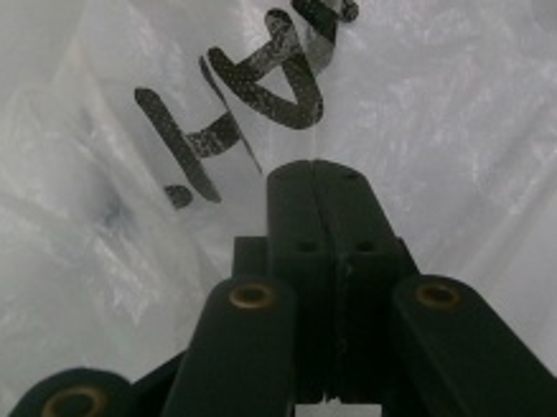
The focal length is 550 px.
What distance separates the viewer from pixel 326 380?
0.282ft

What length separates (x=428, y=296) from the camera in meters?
0.08

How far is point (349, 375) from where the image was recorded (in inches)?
3.33

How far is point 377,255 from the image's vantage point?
0.266 feet

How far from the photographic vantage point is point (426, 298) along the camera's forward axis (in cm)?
7.5

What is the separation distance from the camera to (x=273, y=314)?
0.07 metres

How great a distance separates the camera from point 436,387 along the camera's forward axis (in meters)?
0.06

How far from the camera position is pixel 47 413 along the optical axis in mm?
58

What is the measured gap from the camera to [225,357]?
0.212 feet
